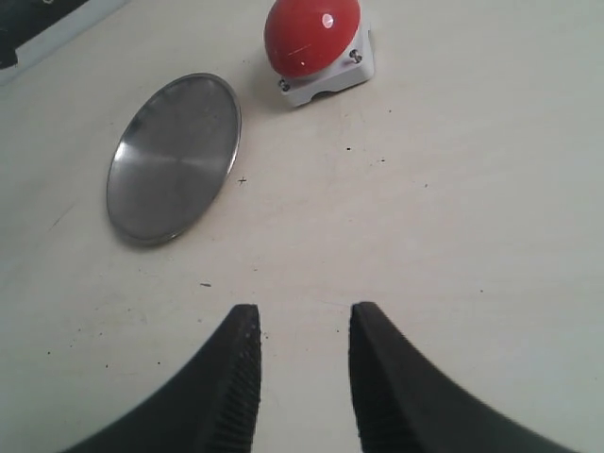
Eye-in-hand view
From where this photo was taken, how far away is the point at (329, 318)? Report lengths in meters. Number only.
0.36
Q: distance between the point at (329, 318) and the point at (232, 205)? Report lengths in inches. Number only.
6
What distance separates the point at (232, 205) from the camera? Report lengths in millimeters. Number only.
458
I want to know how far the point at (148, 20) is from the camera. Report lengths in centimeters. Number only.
68
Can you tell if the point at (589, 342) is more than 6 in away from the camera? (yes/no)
yes
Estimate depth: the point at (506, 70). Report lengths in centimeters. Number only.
35
